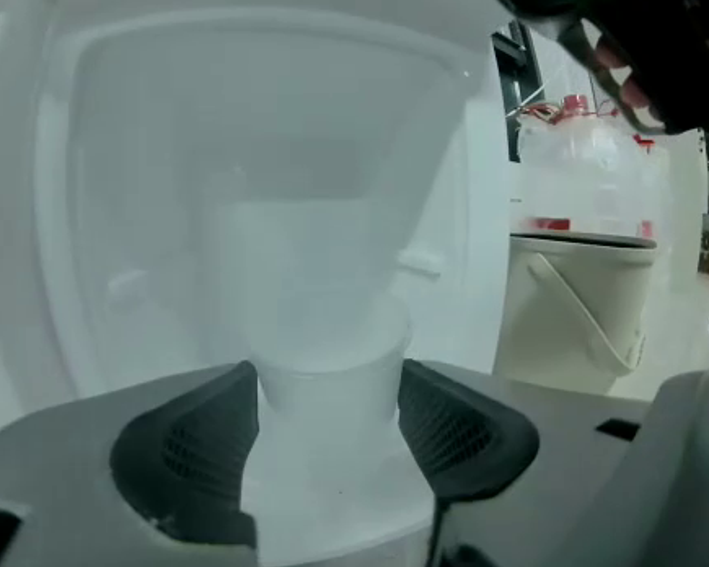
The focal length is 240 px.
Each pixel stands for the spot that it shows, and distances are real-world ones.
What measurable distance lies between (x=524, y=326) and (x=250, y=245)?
36.6cm

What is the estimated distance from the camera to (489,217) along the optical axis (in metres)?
0.155

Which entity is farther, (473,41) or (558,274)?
(558,274)

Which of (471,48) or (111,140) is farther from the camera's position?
(471,48)

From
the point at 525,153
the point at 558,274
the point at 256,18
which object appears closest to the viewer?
the point at 256,18

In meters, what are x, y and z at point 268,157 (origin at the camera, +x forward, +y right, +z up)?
(0.227, -0.091, 0.133)

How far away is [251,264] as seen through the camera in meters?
0.263

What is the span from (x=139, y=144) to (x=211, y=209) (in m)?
0.120

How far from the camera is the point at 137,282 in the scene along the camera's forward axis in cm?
14.1

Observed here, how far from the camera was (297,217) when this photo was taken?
26.5cm

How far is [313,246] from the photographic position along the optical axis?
28.0 cm

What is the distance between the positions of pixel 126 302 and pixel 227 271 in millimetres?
131

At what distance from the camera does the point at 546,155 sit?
1.383 feet

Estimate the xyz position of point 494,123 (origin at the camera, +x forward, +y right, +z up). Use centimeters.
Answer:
(13.5, 9.8, 10.5)

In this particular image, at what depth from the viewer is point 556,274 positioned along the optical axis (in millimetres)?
247

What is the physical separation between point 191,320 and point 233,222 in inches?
4.70

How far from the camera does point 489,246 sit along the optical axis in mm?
163
